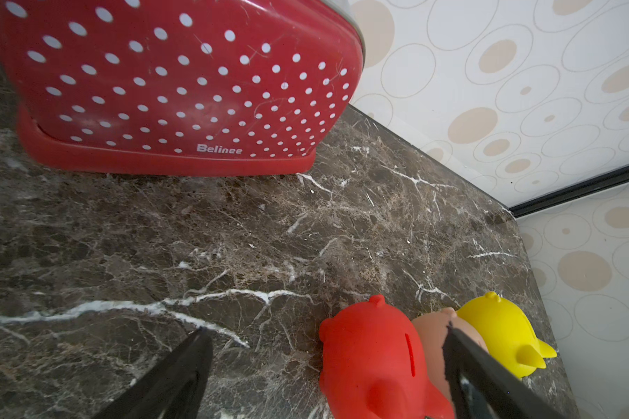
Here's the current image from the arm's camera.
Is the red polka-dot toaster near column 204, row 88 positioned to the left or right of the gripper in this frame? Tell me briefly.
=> Left, that's it.
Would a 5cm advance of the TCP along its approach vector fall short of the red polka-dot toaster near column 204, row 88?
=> yep
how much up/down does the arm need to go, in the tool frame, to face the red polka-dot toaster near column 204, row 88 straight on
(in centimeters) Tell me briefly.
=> 8.5cm up in the tool frame.
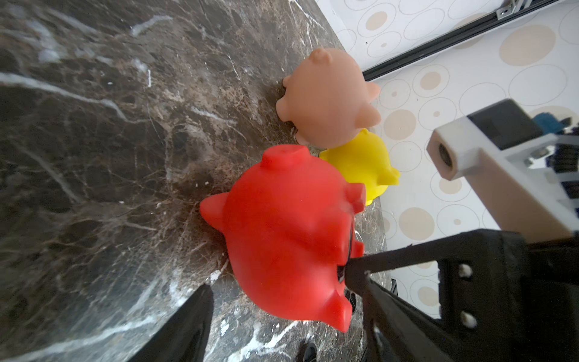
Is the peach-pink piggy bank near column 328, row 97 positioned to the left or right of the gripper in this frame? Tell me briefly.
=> Right, that's it.
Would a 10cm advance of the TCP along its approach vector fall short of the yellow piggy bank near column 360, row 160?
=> yep
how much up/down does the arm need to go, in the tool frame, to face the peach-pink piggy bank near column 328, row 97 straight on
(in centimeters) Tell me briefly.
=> 6.4cm up in the tool frame.
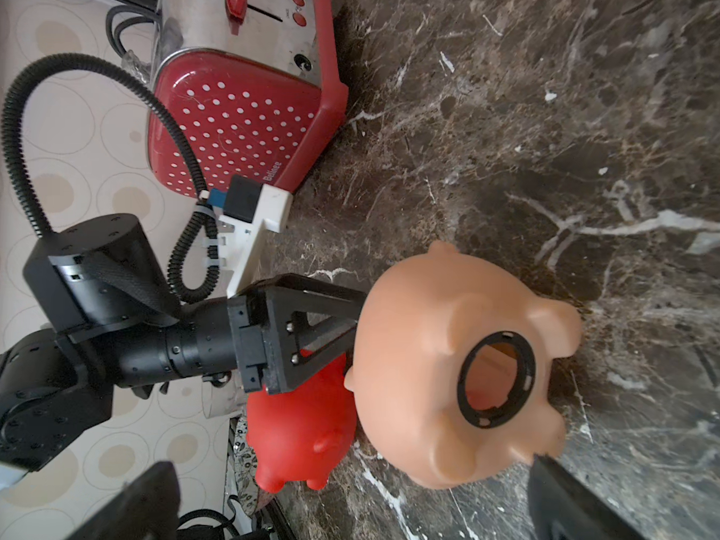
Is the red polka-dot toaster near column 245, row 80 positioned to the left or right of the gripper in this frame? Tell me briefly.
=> Left, that's it.
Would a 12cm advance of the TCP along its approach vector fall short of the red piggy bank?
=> yep
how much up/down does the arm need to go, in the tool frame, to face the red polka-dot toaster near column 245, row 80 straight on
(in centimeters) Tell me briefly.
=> 9.1cm up in the tool frame.
